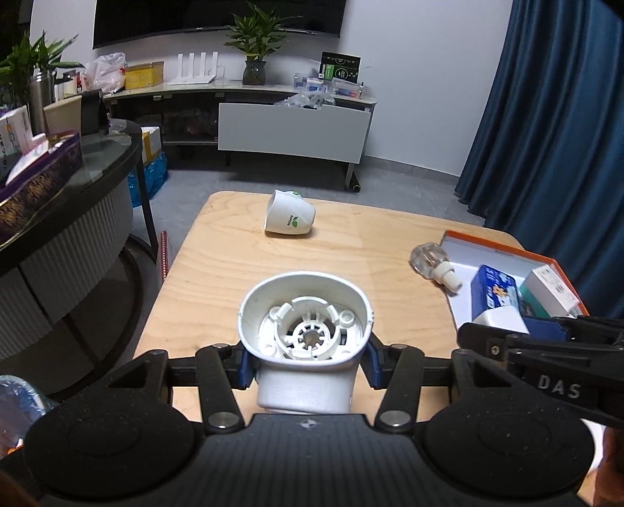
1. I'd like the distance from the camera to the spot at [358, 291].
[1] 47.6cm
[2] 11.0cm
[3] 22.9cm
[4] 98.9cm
2
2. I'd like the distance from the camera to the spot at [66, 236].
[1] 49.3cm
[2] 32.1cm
2
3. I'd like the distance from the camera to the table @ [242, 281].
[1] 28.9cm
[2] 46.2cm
1
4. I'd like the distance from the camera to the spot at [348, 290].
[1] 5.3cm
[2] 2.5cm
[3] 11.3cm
3
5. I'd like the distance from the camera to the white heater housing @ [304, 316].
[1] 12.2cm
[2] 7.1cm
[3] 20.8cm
1
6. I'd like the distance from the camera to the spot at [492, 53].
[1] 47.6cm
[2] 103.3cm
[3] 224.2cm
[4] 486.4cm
2
